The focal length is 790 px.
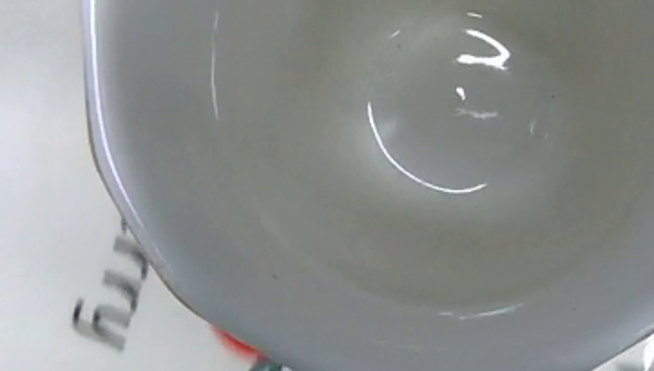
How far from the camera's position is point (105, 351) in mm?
225

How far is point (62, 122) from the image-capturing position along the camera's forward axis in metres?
0.22

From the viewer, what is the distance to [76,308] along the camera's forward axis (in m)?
0.23

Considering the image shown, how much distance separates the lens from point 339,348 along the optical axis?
0.294 feet

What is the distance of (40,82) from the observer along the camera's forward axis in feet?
0.73

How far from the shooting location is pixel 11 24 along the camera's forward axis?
223mm

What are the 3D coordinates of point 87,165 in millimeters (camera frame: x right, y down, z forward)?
(-62, -5, 222)

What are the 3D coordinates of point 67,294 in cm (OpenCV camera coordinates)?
(-7.0, 3.0, 22.6)

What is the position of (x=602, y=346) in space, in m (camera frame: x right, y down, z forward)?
(0.032, 0.018, 0.086)

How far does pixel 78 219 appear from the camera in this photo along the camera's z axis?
0.22m

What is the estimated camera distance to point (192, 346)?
8.65 inches

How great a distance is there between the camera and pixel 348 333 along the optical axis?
0.09 metres
